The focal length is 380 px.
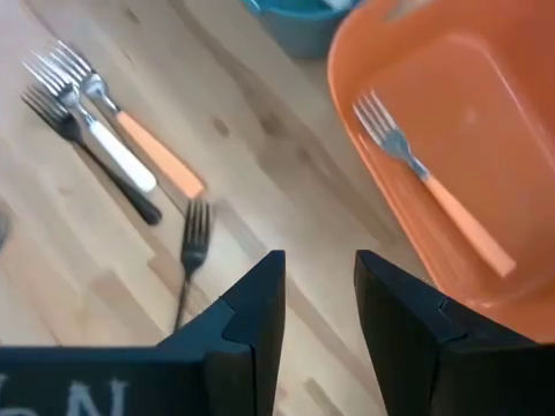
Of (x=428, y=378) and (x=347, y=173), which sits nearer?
(x=428, y=378)

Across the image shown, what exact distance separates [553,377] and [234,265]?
33.3 centimetres

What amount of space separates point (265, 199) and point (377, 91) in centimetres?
14.4

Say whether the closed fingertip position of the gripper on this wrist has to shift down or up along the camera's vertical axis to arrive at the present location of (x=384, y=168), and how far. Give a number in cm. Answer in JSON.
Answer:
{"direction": "up", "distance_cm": 5.5}

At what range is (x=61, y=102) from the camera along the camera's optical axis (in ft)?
1.250

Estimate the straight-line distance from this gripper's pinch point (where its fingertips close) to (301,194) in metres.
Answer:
0.250

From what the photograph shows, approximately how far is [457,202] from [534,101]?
114 millimetres

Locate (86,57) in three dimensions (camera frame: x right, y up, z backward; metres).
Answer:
(-0.188, 0.149, -0.379)

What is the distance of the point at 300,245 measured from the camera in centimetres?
35.6

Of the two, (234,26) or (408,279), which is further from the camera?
(234,26)

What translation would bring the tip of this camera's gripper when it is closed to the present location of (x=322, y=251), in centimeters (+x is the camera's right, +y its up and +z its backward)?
(2.7, -2.2, -24.6)

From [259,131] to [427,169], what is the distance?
0.523ft

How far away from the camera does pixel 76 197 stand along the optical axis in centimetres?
37.8

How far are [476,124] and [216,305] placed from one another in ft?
1.118

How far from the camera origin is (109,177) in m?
0.375

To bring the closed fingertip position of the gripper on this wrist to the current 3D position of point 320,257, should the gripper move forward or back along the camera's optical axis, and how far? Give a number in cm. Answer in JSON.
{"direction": "forward", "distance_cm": 24.6}

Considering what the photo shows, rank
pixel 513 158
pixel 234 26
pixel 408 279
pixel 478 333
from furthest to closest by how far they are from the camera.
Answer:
pixel 234 26 > pixel 513 158 > pixel 408 279 > pixel 478 333

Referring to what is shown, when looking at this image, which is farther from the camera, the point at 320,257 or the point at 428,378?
the point at 320,257

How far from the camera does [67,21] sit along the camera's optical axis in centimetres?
38.1

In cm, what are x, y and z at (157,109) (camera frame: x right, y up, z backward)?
(-11.5, 9.6, -37.1)

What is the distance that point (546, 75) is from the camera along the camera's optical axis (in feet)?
1.003

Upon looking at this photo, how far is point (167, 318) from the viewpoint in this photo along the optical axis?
0.368 metres

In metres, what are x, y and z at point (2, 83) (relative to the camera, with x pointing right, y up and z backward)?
(-0.274, 0.124, -0.387)

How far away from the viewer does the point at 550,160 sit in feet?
1.075

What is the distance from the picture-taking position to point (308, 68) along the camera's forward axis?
35.7 cm

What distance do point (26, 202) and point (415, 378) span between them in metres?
0.419

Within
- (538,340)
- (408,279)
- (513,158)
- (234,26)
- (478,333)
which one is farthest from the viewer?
(234,26)
